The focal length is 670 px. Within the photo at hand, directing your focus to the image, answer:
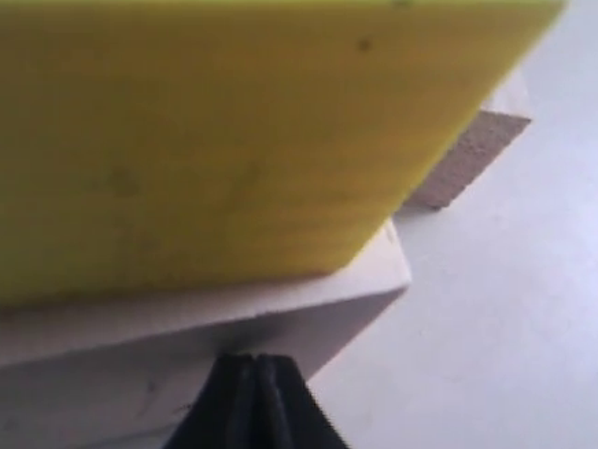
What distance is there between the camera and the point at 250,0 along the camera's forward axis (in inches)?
1.98

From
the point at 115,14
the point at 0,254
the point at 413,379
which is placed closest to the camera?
the point at 115,14

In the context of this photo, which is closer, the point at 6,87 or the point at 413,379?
the point at 6,87

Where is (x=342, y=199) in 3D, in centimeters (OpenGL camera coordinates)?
(0.5, 0.3, -8.2)

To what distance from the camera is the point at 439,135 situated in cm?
7.3

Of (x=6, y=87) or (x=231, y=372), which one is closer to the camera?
(x=6, y=87)

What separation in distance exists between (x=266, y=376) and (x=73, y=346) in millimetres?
30

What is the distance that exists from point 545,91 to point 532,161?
0.115 feet

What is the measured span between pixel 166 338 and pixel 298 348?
0.034 metres

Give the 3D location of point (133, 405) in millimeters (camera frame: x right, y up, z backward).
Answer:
(-32, -35, -129)

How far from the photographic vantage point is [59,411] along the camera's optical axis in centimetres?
11.7

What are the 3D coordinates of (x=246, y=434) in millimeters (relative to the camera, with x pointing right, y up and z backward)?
(-7, -28, -91)

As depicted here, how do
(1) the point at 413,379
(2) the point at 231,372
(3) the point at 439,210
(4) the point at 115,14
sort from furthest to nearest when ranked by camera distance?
(3) the point at 439,210 > (1) the point at 413,379 > (2) the point at 231,372 > (4) the point at 115,14

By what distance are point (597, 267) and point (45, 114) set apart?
0.212m

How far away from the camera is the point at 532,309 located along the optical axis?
0.703 ft

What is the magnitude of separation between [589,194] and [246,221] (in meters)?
0.195

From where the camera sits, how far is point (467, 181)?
0.689 feet

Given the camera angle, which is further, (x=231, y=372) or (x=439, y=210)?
(x=439, y=210)

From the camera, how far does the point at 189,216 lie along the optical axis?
7.6 centimetres

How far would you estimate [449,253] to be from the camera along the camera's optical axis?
215 mm

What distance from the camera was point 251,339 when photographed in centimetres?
11.1

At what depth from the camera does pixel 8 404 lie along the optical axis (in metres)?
0.104

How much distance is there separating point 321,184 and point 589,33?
0.817 ft
